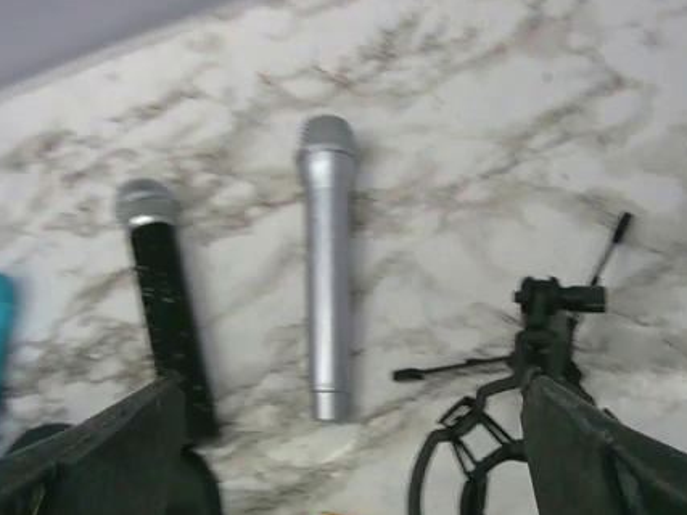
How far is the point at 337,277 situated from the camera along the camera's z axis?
0.470 meters

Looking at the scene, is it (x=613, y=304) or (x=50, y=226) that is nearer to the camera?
(x=613, y=304)

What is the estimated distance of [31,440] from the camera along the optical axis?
0.534m

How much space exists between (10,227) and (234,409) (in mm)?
320

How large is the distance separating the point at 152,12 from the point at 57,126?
15.0cm

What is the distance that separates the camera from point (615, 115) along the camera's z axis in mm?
461

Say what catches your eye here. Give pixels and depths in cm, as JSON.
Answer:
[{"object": "tripod stand", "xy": [549, 338], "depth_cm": 28.1}]

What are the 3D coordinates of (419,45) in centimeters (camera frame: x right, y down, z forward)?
(6.4, -17.6, 53.9)

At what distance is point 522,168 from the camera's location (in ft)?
1.553

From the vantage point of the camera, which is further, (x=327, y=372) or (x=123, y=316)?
(x=123, y=316)

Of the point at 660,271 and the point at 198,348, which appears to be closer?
the point at 660,271

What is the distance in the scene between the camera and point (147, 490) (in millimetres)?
123

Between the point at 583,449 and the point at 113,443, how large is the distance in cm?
8.0

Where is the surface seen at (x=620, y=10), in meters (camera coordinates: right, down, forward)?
(0.212, -0.189, 0.485)

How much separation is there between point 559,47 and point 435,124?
0.111 metres

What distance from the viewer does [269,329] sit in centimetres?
50.6

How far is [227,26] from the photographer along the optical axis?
0.622 metres

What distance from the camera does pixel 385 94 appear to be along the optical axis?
1.759 ft
